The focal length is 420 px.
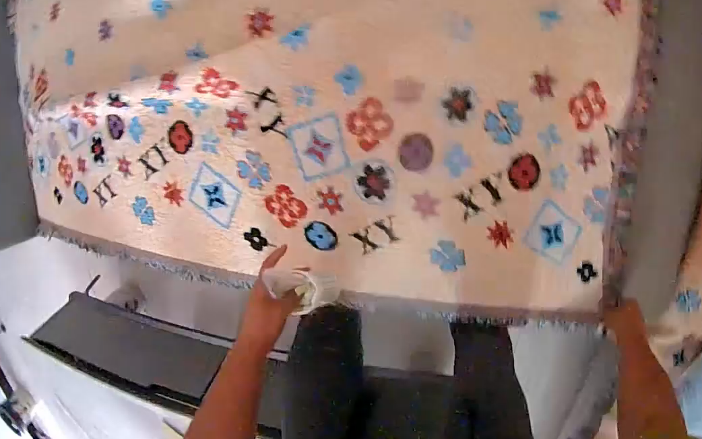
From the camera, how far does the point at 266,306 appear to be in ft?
1.768

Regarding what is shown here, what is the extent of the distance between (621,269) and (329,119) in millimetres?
522

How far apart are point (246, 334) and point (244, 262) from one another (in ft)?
0.747

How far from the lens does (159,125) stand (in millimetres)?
614

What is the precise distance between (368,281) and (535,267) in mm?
268

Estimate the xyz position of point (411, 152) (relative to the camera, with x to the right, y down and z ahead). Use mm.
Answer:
(82, -91, 555)

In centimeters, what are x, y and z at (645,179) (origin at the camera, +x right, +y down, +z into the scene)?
(44.3, -5.8, 51.4)

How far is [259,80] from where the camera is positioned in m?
0.551

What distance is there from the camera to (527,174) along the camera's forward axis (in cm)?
53.6

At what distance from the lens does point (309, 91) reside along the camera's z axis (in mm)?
543

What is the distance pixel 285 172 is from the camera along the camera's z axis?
1.981 ft

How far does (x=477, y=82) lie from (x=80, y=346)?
1.490 metres

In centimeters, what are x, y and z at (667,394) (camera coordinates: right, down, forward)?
(37.3, 22.4, 36.3)

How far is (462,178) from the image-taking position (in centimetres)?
55.7

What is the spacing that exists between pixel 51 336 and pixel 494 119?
1610mm

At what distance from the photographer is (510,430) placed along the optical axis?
56.2 cm

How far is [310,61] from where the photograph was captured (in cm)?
52.5
